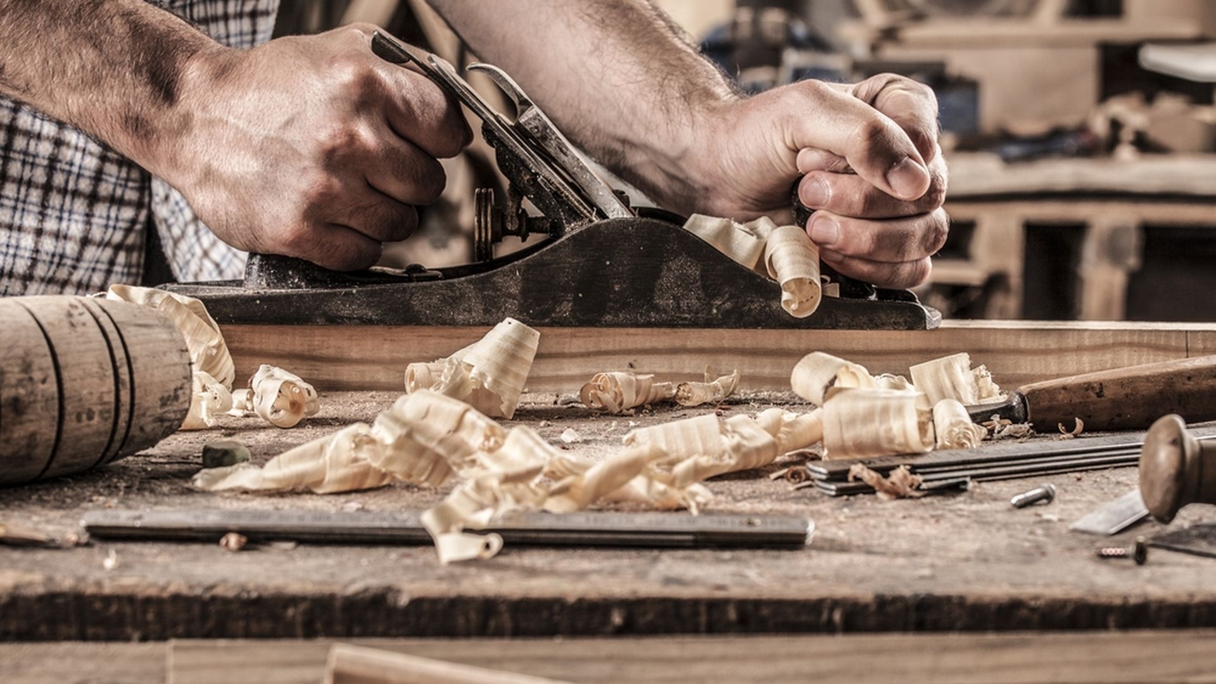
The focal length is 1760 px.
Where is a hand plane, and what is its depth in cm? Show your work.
Position in the image: (550, 269)
Endpoints: (167, 287), (939, 318)
Apparent size = √((939 − 167)² + (318 − 287)²) = 773 px
Actual size ≈ 35.0 cm
Distance = focal length × actual size ÷ apparent size = 1760 × 35.0 ÷ 773 = 79.7 cm
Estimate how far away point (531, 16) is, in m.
1.01
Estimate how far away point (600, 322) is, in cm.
79.0
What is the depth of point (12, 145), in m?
0.90
